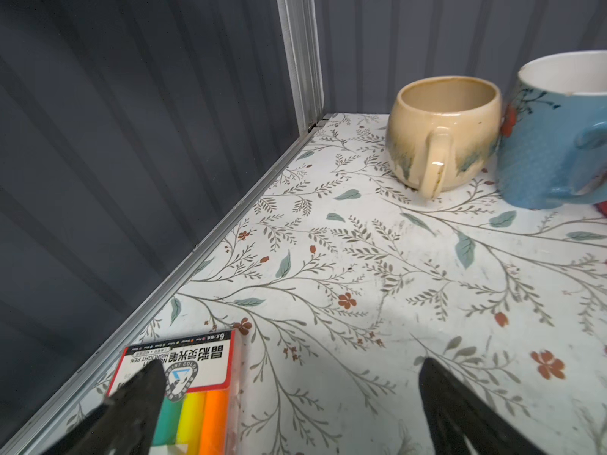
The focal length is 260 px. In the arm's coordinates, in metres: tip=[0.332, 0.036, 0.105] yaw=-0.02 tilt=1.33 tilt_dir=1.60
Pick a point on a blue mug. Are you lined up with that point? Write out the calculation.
Blue mug: pixel (581, 106)
Going straight down, the gripper lands at: (318, 439)
Gap right in the image: about 0.206 m
Gap up in the image: about 0.144 m
Image right, in the arm's axes = (cos(yaw), sin(yaw)) = (cos(-0.02), sin(-0.02)) = (1.000, -0.020)
Image up, in the arm's axes = (-sin(yaw), cos(yaw)) = (0.020, 1.000)
Move = gap right * image right + gap up * image up = 0.206 * (1.000, -0.020) + 0.144 * (0.020, 1.000) = (0.209, 0.140) m
Goal = tip + move = (0.332, 0.036) + (0.209, 0.140) = (0.541, 0.176) m
Distance to move = sqrt(0.209^2 + 0.140^2) = 0.252 m
Lined up (within 0.02 m)? 0.252 >= 0.02, so no
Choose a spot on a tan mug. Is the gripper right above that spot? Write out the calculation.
Tan mug: pixel (444, 120)
Going straight down, the gripper lands at: (318, 439)
Gap right in the image: about 0.134 m
Gap up in the image: about 0.181 m
Image right, in the arm's axes = (cos(yaw), sin(yaw)) = (cos(-0.02), sin(-0.02)) = (1.000, -0.020)
Image up, in the arm's axes = (-sin(yaw), cos(yaw)) = (0.020, 1.000)
Move = gap right * image right + gap up * image up = 0.134 * (1.000, -0.020) + 0.181 * (0.020, 1.000) = (0.138, 0.178) m
Goal = tip + move = (0.332, 0.036) + (0.138, 0.178) = (0.470, 0.214) m
Distance to move = sqrt(0.138^2 + 0.178^2) = 0.225 m
Lined up (within 0.02 m)? 0.225 >= 0.02, so no
